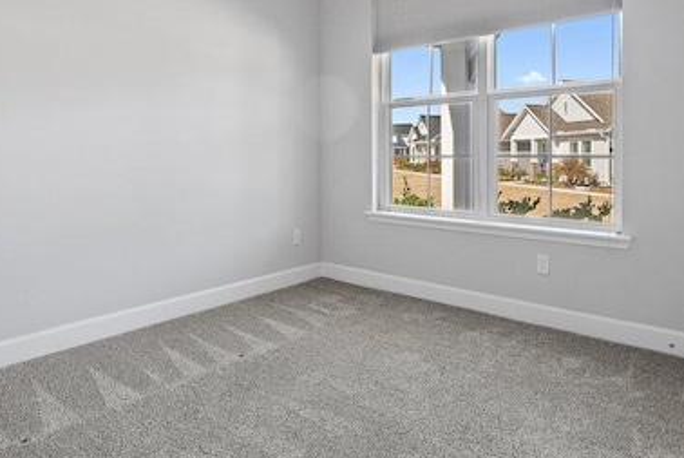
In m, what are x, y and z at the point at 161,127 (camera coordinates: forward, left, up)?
(3.09, 1.12, 0.65)

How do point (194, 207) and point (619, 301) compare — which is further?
point (194, 207)

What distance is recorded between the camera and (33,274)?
2681 mm

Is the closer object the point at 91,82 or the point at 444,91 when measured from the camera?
the point at 91,82

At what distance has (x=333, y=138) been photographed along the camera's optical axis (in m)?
4.03

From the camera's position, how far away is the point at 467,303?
3.36 meters

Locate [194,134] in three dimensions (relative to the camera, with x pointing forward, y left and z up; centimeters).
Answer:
(326, 97, 64)

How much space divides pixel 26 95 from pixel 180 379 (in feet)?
5.35

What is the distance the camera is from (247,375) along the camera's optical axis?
2466 millimetres

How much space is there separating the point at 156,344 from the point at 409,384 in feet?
4.70

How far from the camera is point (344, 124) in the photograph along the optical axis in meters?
3.93

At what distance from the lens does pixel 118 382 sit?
7.92 ft

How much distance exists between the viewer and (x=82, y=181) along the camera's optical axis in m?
2.79

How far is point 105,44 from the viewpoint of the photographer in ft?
9.12

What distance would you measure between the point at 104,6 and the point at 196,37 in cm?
59

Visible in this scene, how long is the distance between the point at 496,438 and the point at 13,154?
8.47 feet

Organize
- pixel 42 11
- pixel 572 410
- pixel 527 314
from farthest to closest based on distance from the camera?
1. pixel 527 314
2. pixel 42 11
3. pixel 572 410

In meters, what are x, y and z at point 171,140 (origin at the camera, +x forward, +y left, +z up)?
(3.15, 1.09, 0.58)

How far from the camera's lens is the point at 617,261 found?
8.86ft

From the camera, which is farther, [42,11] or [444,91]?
[444,91]

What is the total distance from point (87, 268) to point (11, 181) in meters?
0.62

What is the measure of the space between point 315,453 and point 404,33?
2.85m

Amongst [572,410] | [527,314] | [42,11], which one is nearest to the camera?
[572,410]
